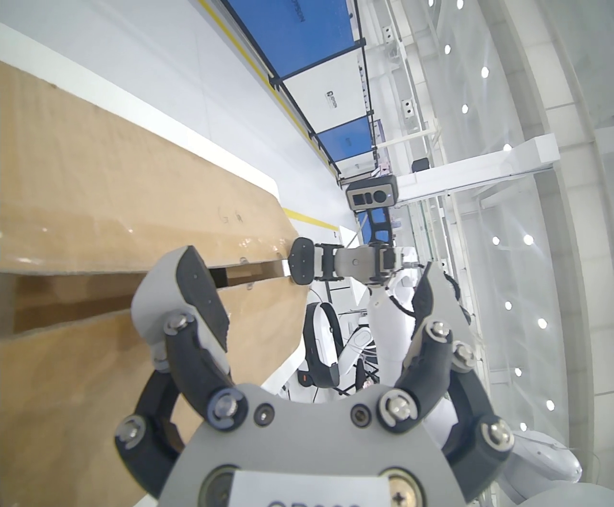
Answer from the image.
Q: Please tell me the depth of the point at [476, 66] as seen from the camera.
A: 4999 millimeters
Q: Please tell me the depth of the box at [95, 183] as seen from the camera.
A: 126 millimeters
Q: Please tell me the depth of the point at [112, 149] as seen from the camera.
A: 138 millimeters
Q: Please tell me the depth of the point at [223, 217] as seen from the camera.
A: 224 millimeters
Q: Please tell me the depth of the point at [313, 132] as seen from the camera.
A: 4097 millimeters
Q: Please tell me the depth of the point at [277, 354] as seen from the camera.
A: 284 millimeters
